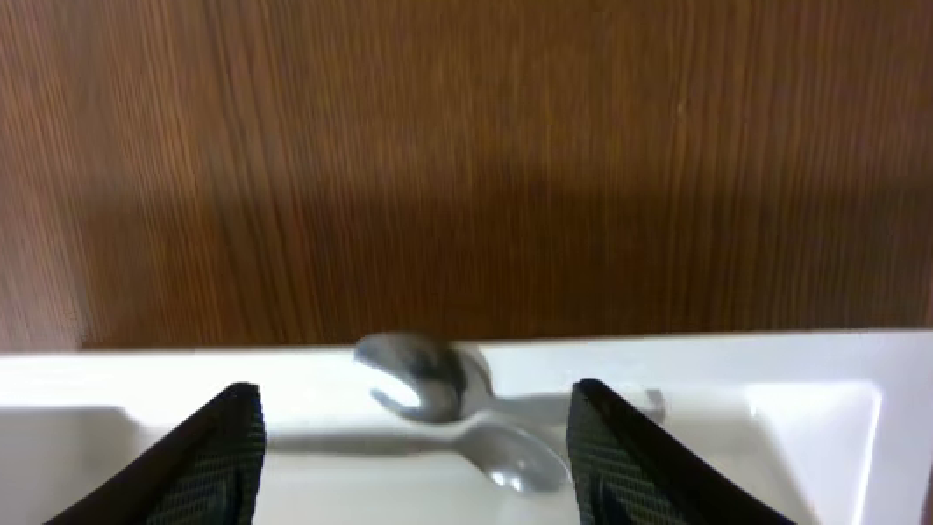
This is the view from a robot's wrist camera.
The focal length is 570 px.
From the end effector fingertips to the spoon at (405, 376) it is 80 mm.
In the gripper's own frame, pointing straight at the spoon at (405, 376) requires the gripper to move down.
